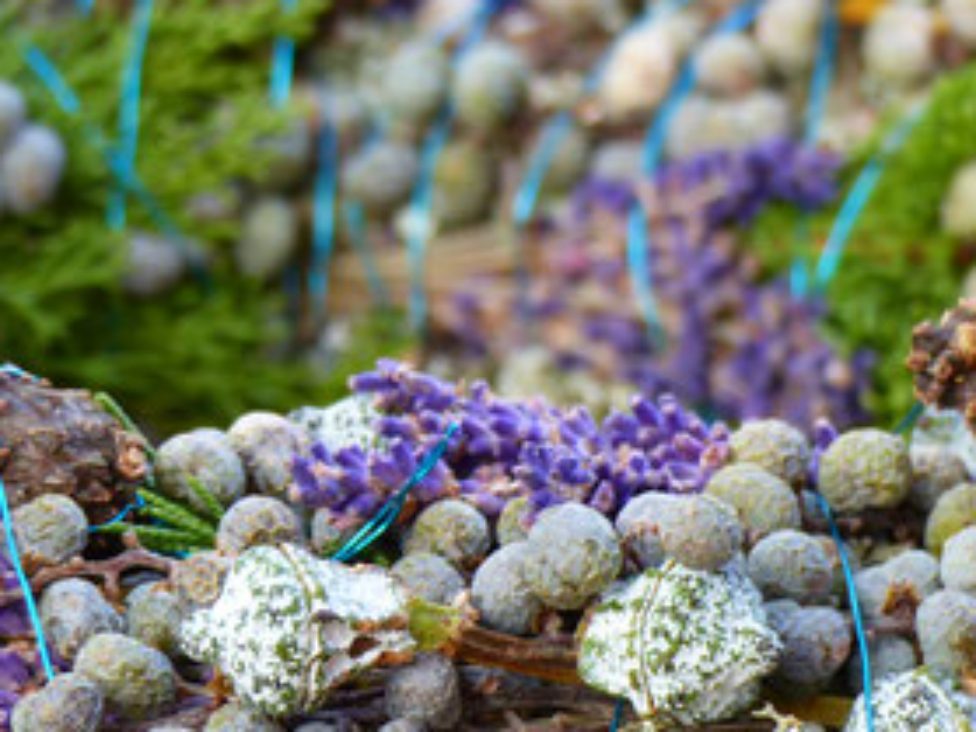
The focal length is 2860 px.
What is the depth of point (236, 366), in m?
0.424
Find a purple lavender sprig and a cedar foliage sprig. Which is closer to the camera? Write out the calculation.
Purple lavender sprig: at (505, 450), depth ~ 30.5 cm
Cedar foliage sprig: at (78, 239), depth ~ 40.2 cm
Compare the depths: 30.5 < 40.2
Closer: purple lavender sprig
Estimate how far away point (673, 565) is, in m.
0.285
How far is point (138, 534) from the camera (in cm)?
30.2
